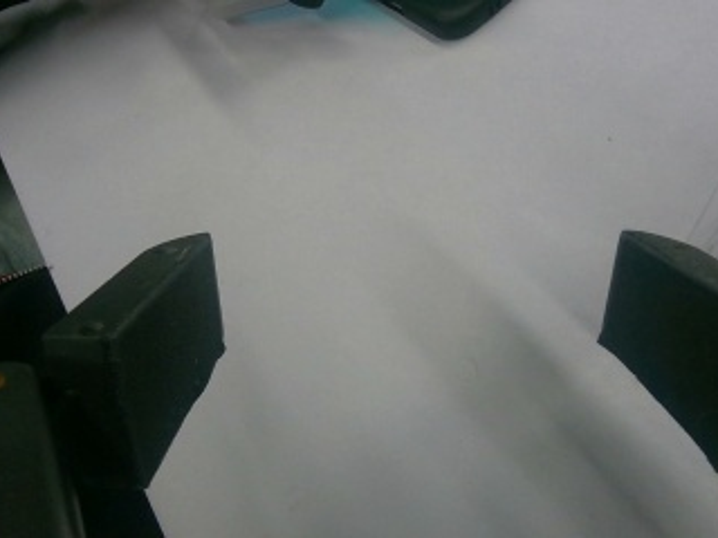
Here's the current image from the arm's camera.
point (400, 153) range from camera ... 18.1 centimeters
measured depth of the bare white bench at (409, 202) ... 17.0 centimeters
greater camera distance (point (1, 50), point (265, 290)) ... Point (1, 50)
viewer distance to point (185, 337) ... 8.7 centimeters
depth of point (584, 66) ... 17.2 centimeters
